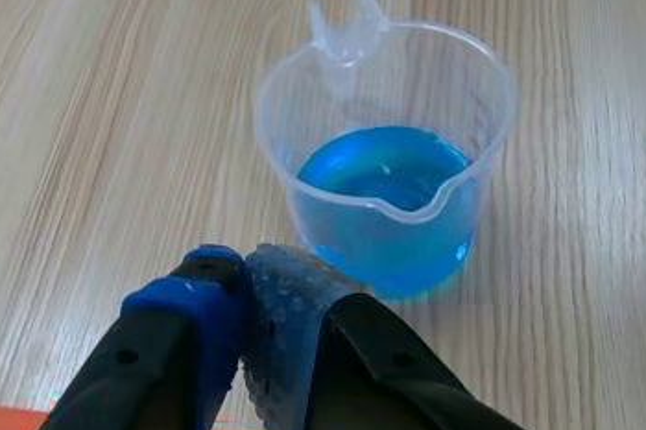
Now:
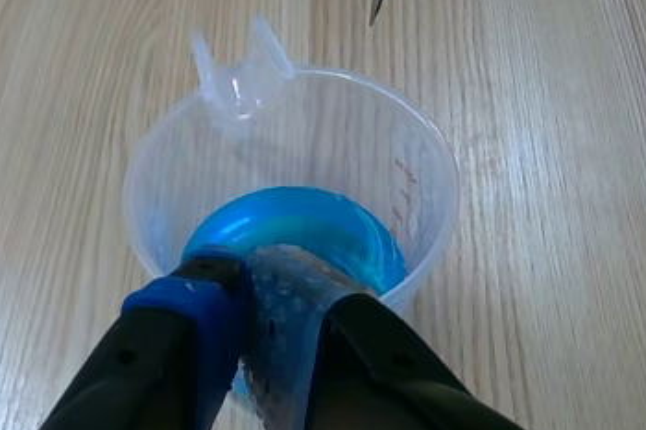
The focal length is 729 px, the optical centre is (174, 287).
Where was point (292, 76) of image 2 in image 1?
[389, 29]
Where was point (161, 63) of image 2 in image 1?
[281, 40]
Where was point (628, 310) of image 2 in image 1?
out of view
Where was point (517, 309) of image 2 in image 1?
[582, 228]
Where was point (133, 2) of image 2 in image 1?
out of view
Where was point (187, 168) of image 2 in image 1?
[303, 104]
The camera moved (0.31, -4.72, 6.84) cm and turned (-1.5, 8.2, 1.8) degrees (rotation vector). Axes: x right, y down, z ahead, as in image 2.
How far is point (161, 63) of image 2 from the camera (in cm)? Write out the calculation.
Match in image 1: (281, 40)
Lens distortion: small
With the camera's turn undone = (281, 40) rotated by (1.5, -8.2, -1.8) degrees = (168, 19)
Parallax in y = 19 − 63 = -44 px
Pixels from centre = 19 − 287 = -268 px
Depth = (focal length × move down − pixels from centre × move ahead) / parallax = (729 × (-4.72) − (-268) × 6.84) / (-44) = (-3440.88 − (-1833.12)) / (-44) = -1607.76 / (-44) = 36.5 cm
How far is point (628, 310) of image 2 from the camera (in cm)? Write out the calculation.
Match in image 1: out of view, so can't triangulate
Depth ≈ 26.1 cm
